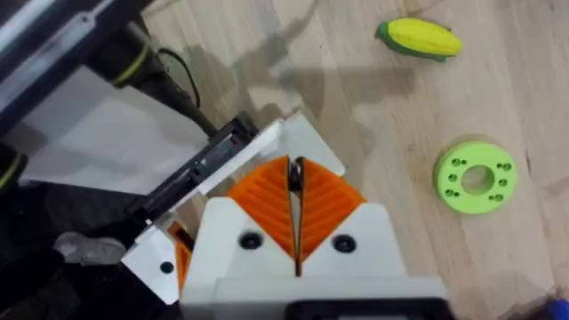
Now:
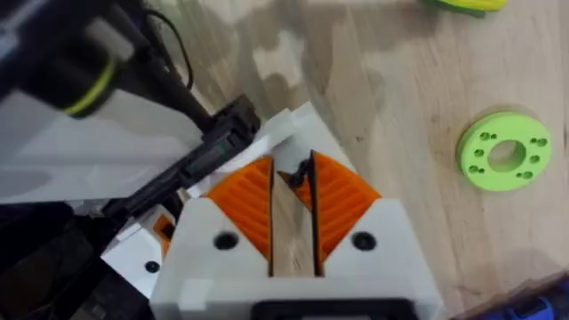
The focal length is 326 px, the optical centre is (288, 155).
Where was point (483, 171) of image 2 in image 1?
[458, 194]
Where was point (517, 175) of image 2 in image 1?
[490, 198]
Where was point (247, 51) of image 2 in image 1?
[243, 87]
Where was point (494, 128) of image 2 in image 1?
[464, 154]
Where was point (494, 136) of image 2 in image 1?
[464, 162]
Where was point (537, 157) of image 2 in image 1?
[505, 181]
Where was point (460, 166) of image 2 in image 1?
[438, 191]
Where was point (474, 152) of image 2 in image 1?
[448, 177]
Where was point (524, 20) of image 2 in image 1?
[478, 63]
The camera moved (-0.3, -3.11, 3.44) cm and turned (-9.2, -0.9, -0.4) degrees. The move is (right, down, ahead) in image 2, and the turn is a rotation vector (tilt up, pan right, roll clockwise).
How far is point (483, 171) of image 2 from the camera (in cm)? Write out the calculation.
Same point in image 1: (458, 194)
Lens distortion: small
Without the rotation = (458, 194) rotated by (9.2, 0.9, 0.4) degrees = (463, 143)
Parallax in y = 143 - 171 = -28 px
Pixels from centre = 143 - 155 = -12 px
Depth = (focal length * move down - pixels from centre * move ahead) / parallax = (326 * (-3.11) - (-12) * 3.44) / (-28) = (-1013.86 - (-41.28)) / (-28) = -972.58 / (-28) = 34.7 cm
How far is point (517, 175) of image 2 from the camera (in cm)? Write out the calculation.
Same point in image 1: (490, 198)
Lens distortion: small
Without the rotation = (490, 198) rotated by (9.2, 0.9, 0.4) degrees = (495, 147)
Parallax in y = 147 - 175 = -28 px
Pixels from centre = 147 - 155 = -8 px
Depth = (focal length * move down - pixels from centre * move ahead) / parallax = (326 * (-3.11) - (-8) * 3.44) / (-28) = (-1013.86 - (-27.52)) / (-28) = -986.34 / (-28) = 35.2 cm
